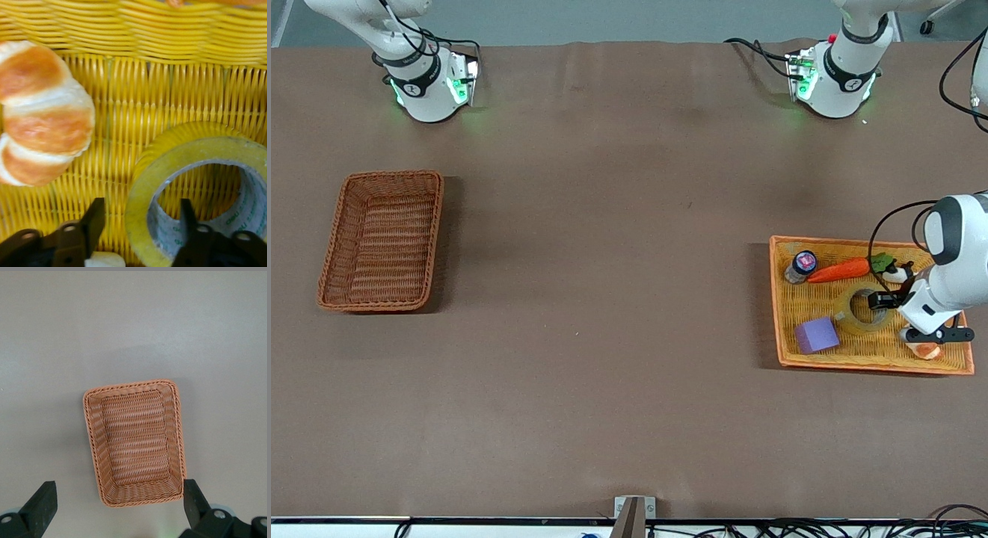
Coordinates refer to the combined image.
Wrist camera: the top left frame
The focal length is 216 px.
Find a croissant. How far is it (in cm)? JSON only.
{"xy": [34, 111], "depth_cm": 12.3}
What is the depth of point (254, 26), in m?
0.117
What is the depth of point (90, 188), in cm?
18.6
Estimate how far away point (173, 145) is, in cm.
13.3
